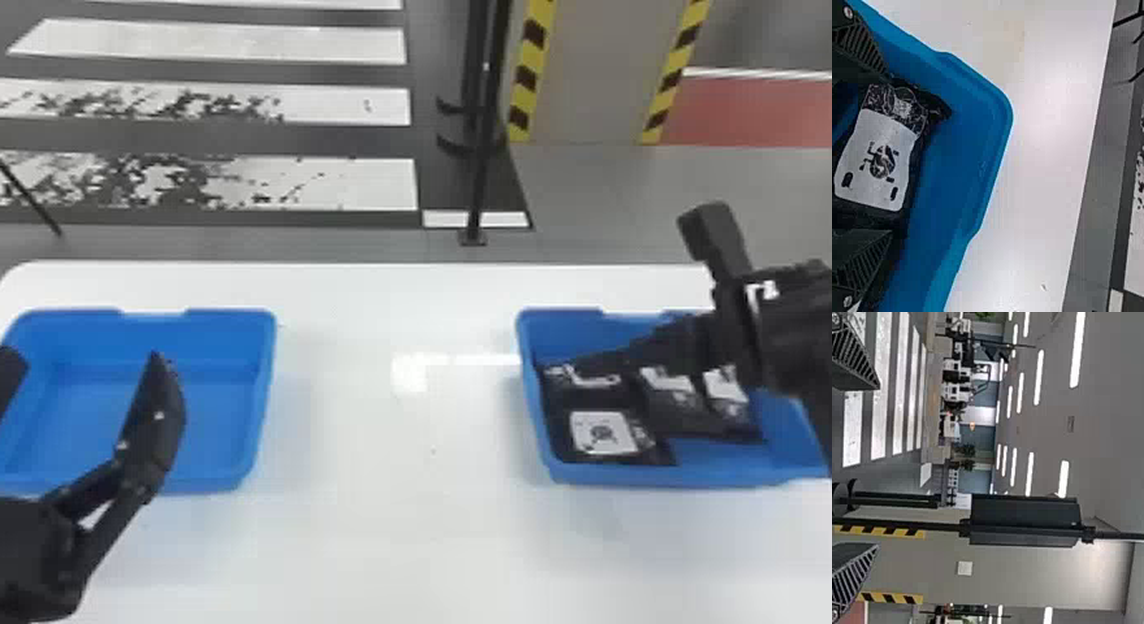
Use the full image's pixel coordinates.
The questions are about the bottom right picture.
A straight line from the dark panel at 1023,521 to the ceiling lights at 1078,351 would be 11.6 ft long.
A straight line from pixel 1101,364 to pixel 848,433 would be 10.1 ft long.
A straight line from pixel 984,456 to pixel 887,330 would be 24.1 ft long.
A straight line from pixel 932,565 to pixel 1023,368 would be 24.0 ft long.
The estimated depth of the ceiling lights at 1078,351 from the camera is 14.3 ft.
